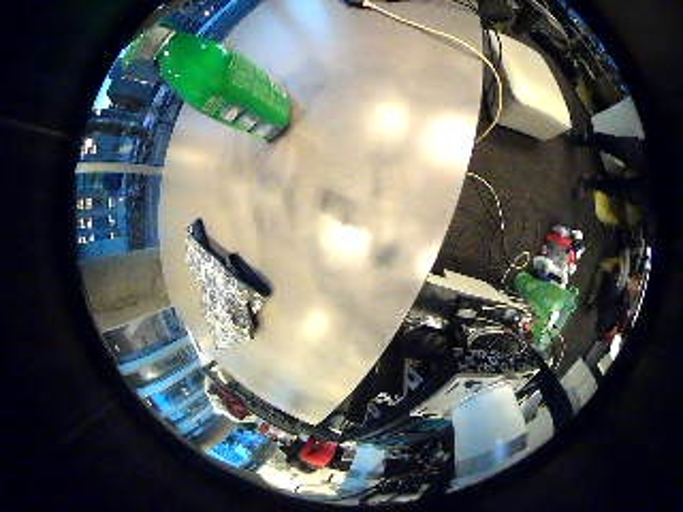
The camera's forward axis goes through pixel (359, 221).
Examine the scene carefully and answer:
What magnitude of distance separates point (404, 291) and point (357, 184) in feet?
0.48

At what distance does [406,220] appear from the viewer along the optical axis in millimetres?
183

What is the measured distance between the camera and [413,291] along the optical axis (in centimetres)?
18.5

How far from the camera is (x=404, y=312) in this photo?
7.41 inches

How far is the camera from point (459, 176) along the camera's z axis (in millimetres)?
170

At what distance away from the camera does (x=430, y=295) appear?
506 millimetres

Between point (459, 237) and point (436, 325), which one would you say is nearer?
point (436, 325)

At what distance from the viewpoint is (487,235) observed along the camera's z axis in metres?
0.80

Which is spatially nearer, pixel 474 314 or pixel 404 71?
pixel 404 71

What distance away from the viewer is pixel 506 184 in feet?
2.47

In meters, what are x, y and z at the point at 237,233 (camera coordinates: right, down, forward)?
(-0.220, 0.034, 0.236)

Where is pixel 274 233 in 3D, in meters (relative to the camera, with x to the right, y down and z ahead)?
(-0.132, 0.029, 0.218)

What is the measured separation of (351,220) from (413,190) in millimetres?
82

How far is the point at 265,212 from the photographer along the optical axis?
220 mm

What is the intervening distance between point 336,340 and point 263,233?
0.662 ft

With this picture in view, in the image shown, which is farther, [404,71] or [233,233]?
[233,233]

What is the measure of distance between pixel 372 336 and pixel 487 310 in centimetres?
57.9

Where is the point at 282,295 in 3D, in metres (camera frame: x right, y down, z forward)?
(-0.128, 0.130, 0.222)

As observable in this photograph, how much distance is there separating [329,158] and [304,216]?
0.08 metres

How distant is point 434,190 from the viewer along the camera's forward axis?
0.18 meters

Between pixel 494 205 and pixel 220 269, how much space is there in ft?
3.88

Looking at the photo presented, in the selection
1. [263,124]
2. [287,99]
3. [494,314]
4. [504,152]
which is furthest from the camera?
[504,152]

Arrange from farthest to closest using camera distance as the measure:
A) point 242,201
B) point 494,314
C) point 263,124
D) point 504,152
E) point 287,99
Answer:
point 504,152
point 494,314
point 242,201
point 287,99
point 263,124
